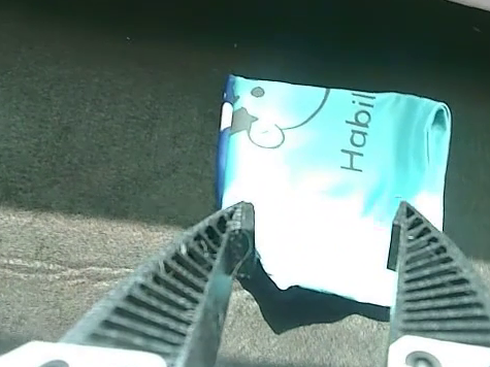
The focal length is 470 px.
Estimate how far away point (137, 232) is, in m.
0.341
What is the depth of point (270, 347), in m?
0.335
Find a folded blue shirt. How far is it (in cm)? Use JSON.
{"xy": [343, 173], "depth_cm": 35.4}
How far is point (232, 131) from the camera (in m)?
0.348
